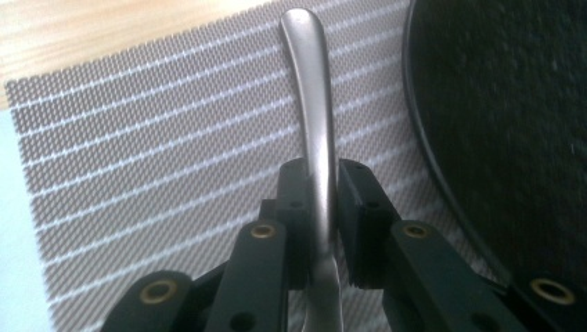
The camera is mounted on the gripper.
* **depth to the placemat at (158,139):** 115 mm.
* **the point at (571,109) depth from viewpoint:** 119 mm.
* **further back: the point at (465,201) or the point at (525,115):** The point at (525,115).
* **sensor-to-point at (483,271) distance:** 98 mm.
